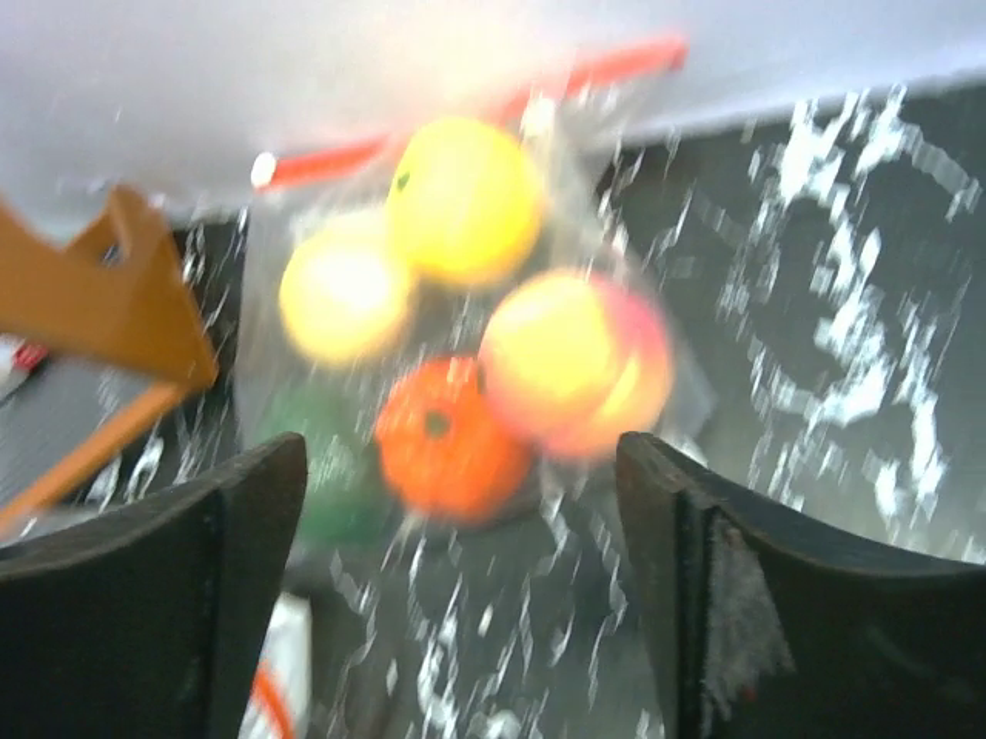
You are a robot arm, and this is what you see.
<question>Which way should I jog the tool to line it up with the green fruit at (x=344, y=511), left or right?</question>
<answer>left</answer>
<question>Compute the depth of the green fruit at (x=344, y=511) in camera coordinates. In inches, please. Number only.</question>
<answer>11.5</answer>
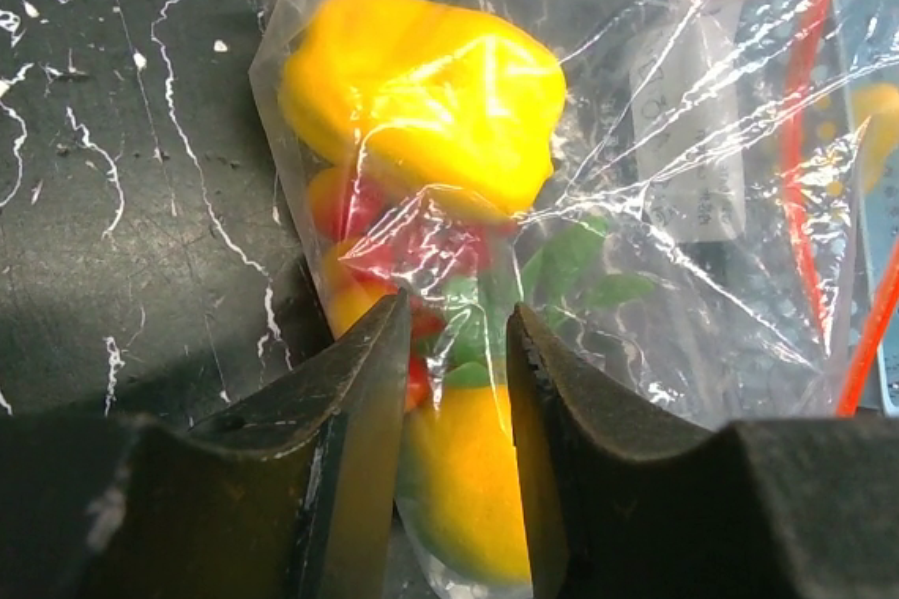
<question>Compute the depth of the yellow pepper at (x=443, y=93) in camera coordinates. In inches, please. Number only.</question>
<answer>6.9</answer>
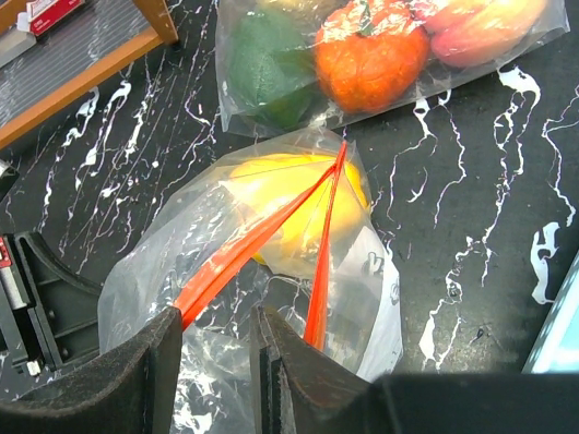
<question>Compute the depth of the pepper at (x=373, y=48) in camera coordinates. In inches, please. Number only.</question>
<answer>11.1</answer>
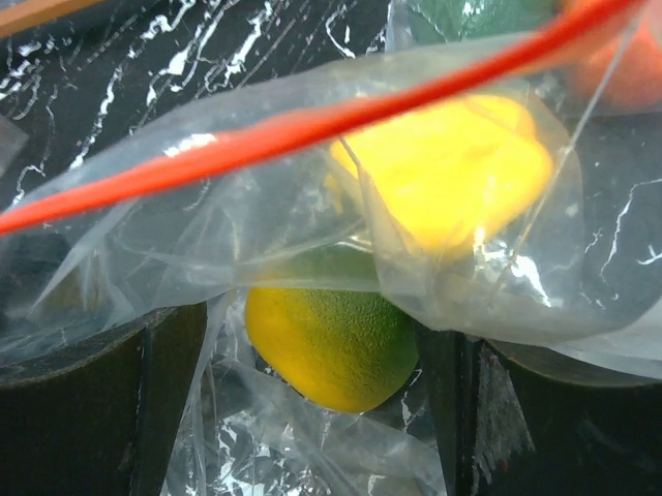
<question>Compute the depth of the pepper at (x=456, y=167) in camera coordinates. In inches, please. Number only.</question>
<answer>6.7</answer>
